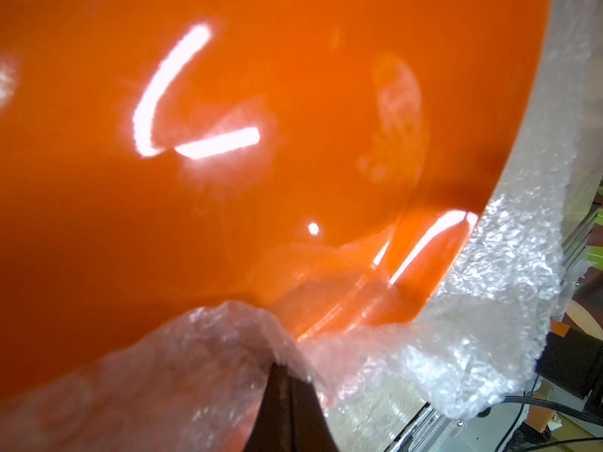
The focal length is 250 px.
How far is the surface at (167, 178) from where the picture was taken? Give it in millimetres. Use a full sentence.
From the viewpoint of this photo, the surface at (167, 178) is 59 mm away.
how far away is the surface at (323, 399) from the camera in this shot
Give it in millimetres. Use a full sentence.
From where the picture was taken, the surface at (323, 399) is about 106 mm away.
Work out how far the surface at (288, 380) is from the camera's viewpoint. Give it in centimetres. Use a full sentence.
The z-distance from the camera to the surface at (288, 380) is 7.8 cm.
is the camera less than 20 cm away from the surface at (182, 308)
Yes.
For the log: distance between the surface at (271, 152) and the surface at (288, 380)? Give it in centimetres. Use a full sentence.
A string stretched from the surface at (271, 152) to the surface at (288, 380) would measure 6.4 cm.
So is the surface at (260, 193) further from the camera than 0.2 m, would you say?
No.
